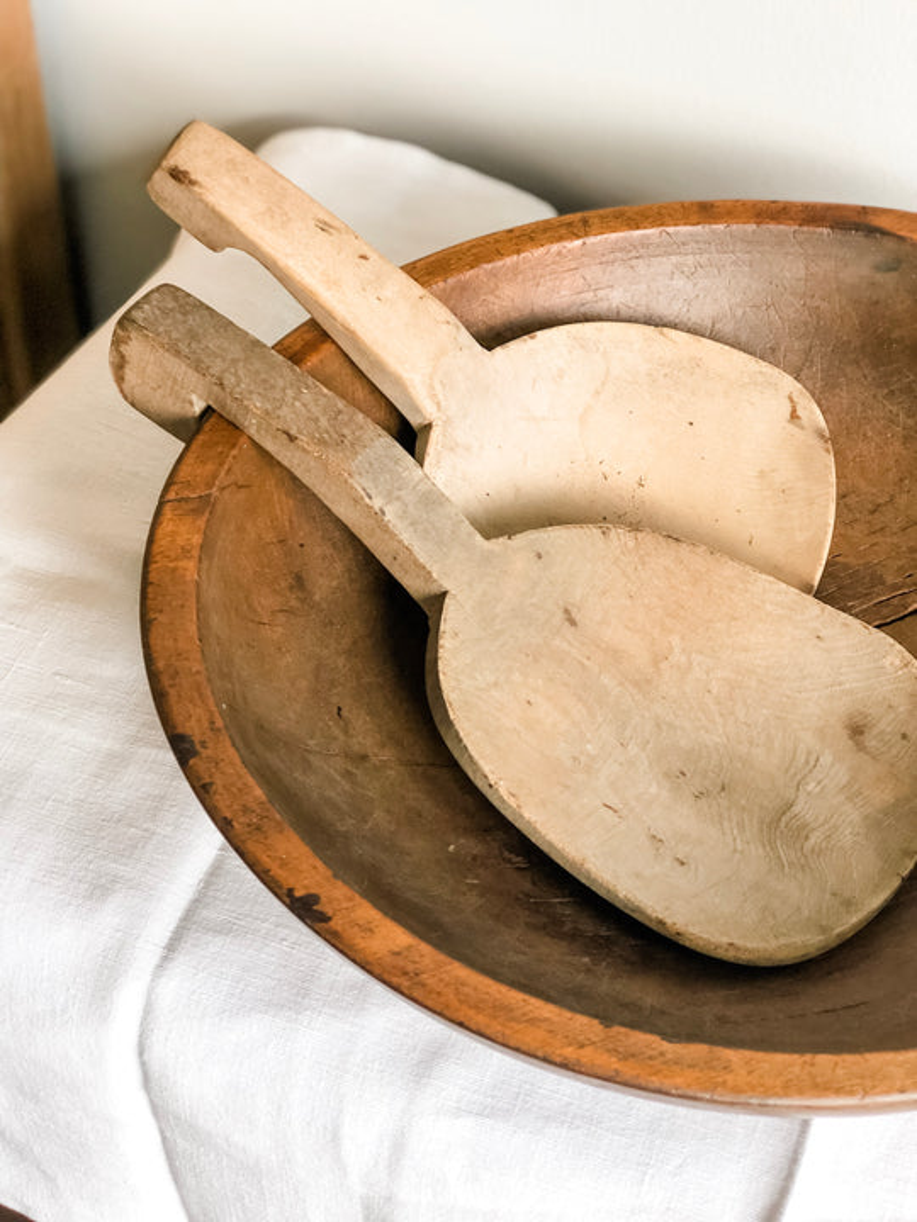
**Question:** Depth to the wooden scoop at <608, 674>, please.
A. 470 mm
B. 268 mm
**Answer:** A. 470 mm

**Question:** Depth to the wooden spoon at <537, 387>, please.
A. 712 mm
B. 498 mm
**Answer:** B. 498 mm

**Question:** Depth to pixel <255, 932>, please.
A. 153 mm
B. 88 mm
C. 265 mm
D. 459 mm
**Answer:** D. 459 mm

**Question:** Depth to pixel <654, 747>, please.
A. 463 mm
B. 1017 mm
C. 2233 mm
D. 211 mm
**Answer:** A. 463 mm

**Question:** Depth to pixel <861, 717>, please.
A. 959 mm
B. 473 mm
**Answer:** B. 473 mm

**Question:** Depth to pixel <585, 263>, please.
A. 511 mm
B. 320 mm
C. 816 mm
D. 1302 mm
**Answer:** A. 511 mm

